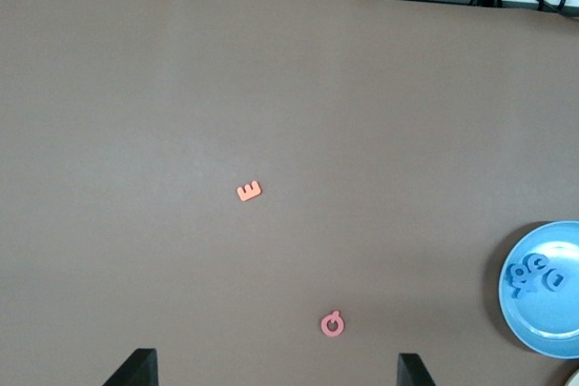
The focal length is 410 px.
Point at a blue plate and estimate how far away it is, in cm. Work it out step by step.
Pixel: (567, 281)
Opposite edges: (567, 221), (567, 358)
Size in the image = 358 − 221 = 137 px
True size ≈ 19.7 cm
Distance from the camera = focal length × true size ÷ size in the image = 410 × 19.7 ÷ 137 = 59.0 cm
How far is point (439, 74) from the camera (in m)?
0.60
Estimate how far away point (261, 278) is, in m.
0.61
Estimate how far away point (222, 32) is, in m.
0.61
